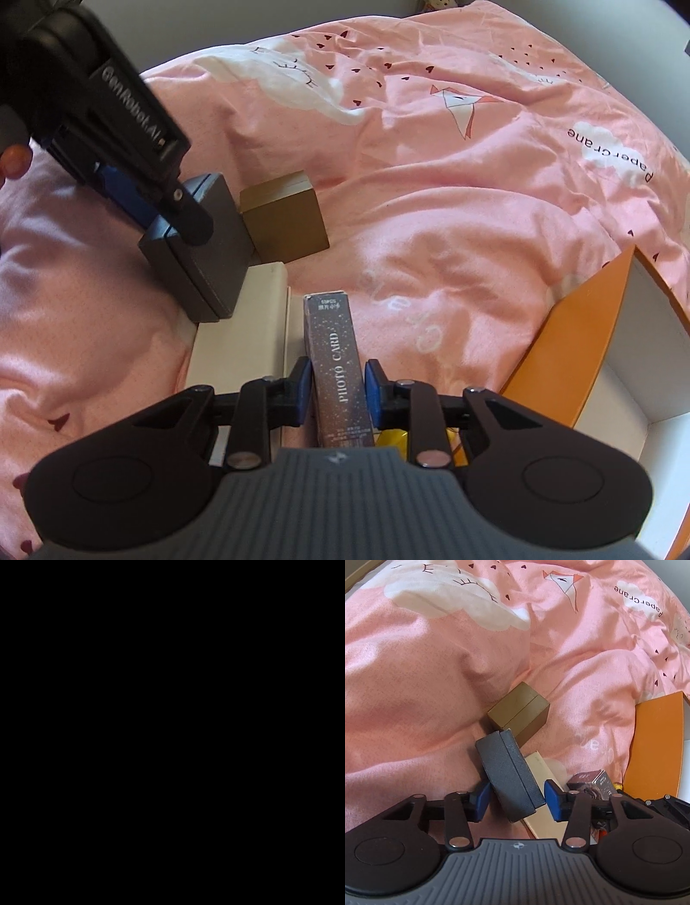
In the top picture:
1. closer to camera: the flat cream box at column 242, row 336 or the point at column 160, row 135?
point at column 160, row 135
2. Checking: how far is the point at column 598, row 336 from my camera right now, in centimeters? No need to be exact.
14
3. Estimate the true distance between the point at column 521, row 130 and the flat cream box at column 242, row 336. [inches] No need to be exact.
16
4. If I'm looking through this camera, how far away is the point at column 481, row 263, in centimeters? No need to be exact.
25
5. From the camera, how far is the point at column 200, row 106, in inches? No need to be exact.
9
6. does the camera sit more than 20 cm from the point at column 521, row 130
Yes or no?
Yes.
